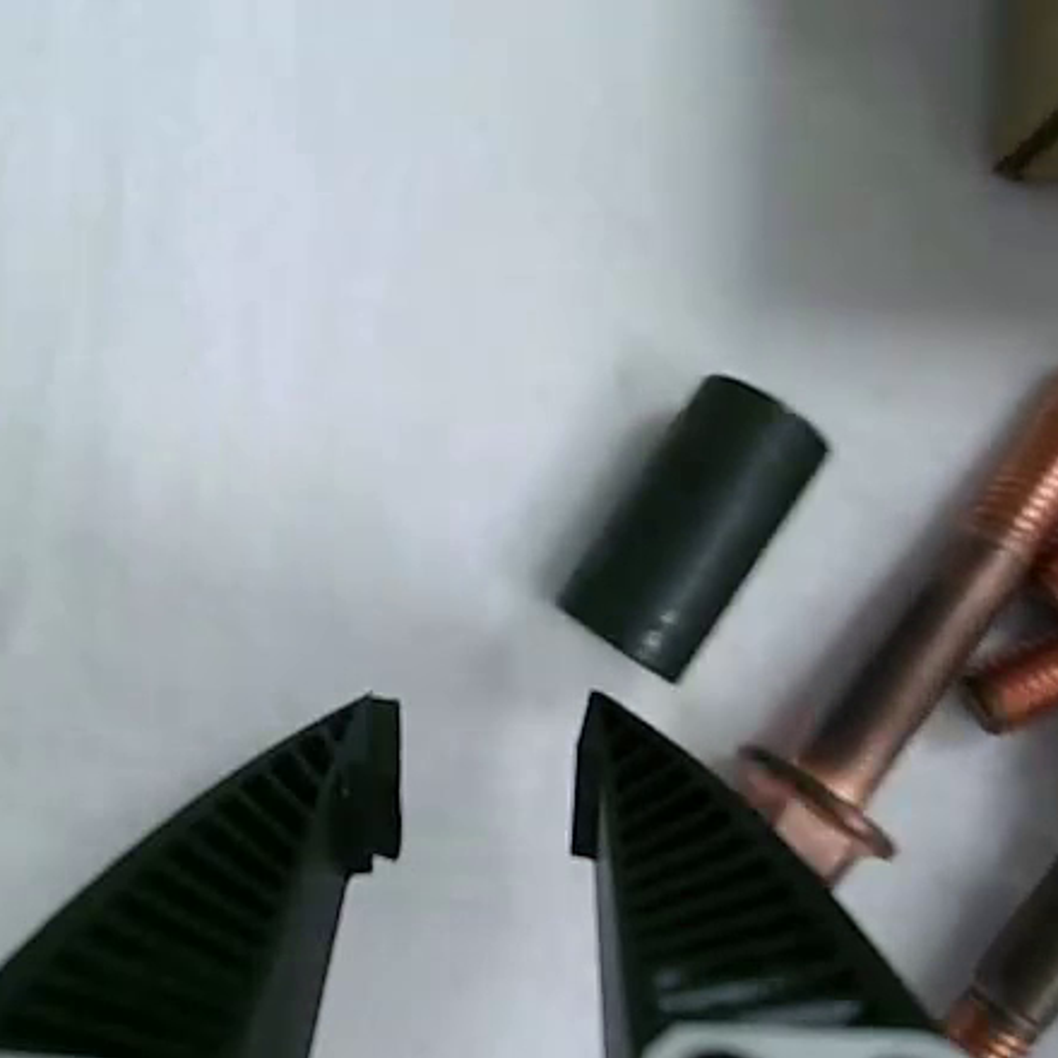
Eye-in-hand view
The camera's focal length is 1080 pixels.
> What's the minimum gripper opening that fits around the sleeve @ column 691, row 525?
about 0.017m
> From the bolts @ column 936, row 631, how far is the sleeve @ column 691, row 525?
about 0.033m
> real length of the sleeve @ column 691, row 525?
about 0.035m
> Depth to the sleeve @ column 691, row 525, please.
about 0.128m
